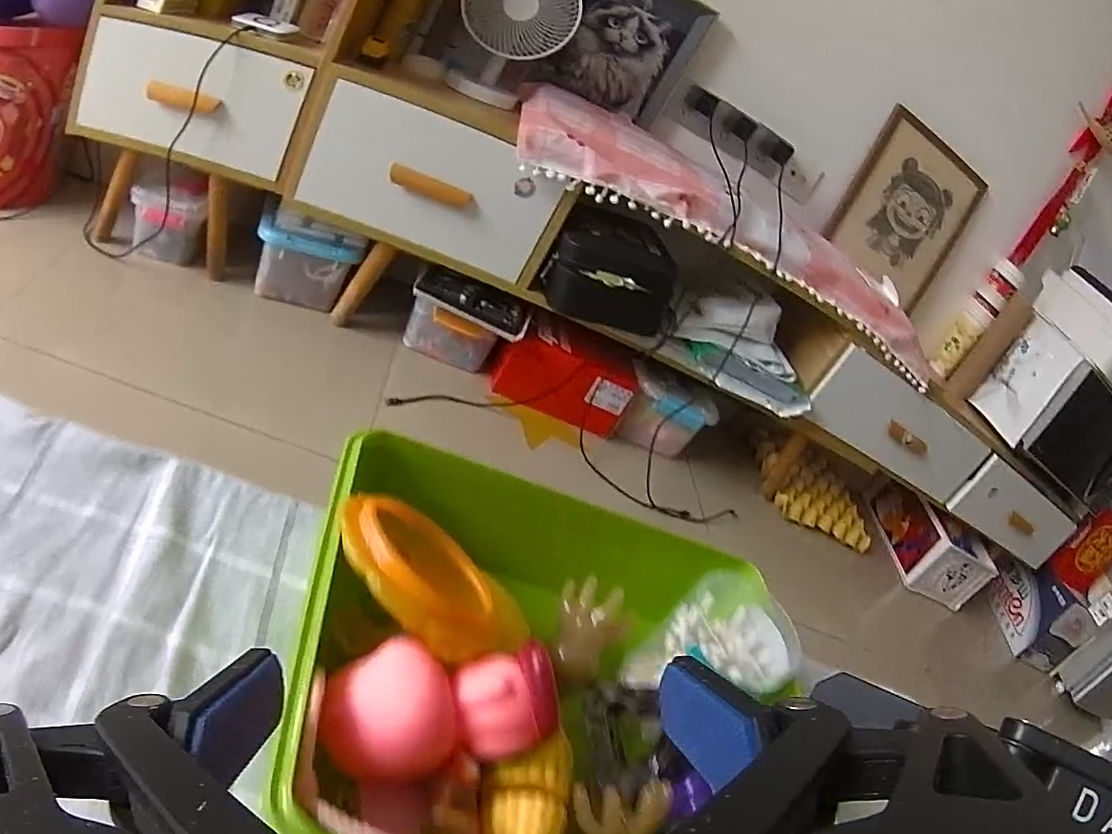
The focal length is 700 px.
The green box at [532, 537] is the target. Does the pink toy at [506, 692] need to go farther from the camera or closer to it to reach it? Answer with one word.
Options: farther | closer
farther

Is the pink toy too wide relative to a 2 cm gripper opening?
Options: No | Yes
Yes

Tell me whether the green box at [532, 537] needs to go down or up in the image to reach the pink toy.
Options: down | up
down

